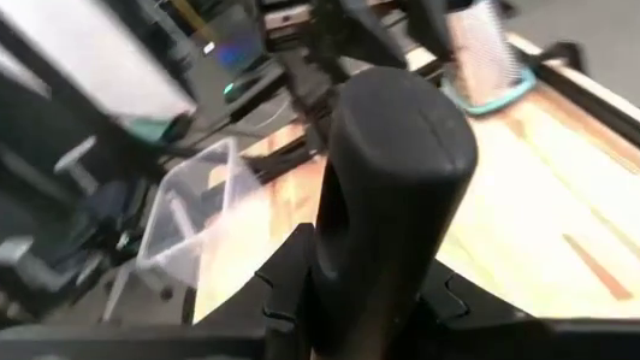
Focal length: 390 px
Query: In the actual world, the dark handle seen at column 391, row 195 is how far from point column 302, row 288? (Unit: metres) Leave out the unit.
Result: 0.029
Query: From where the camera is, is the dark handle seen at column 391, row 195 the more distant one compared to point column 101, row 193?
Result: No.
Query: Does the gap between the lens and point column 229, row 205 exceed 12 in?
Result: Yes.
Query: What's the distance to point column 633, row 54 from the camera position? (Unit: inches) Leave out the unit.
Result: 69.4
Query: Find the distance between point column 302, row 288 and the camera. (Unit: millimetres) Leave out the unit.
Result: 70
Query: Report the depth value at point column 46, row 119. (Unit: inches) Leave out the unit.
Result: 111.1
